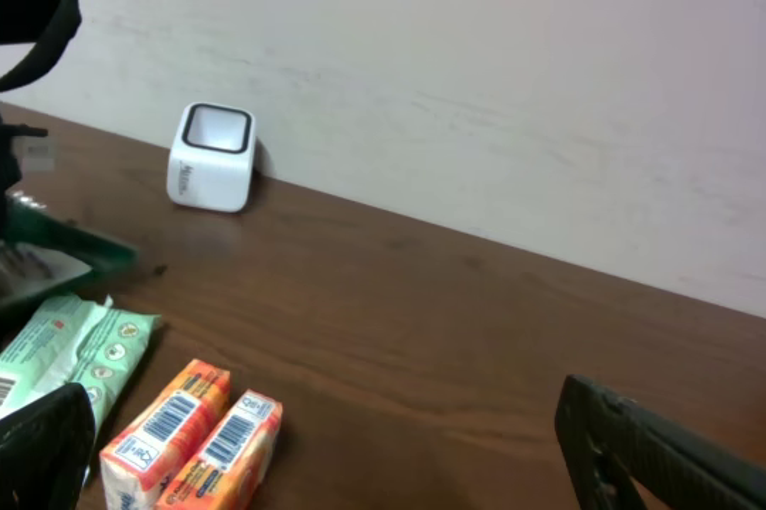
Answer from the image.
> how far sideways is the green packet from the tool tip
14.7cm to the left.
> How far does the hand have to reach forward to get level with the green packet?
Approximately 16.1cm.
